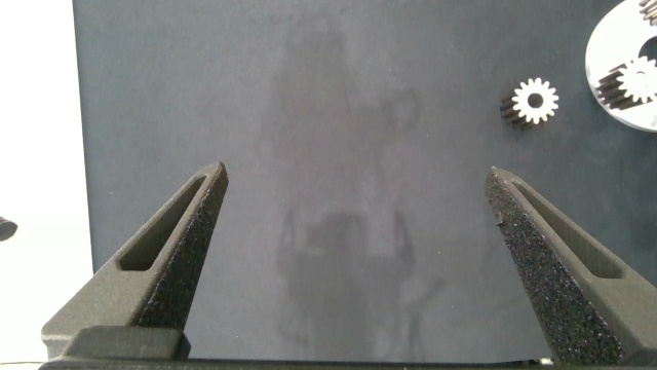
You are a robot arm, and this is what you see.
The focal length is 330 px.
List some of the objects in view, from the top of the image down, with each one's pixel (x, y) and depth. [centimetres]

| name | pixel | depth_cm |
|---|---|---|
| small metal gear | [633, 83] | 29.3 |
| small metal gear | [534, 102] | 31.6 |
| dark cylindrical object | [8, 228] | 34.5 |

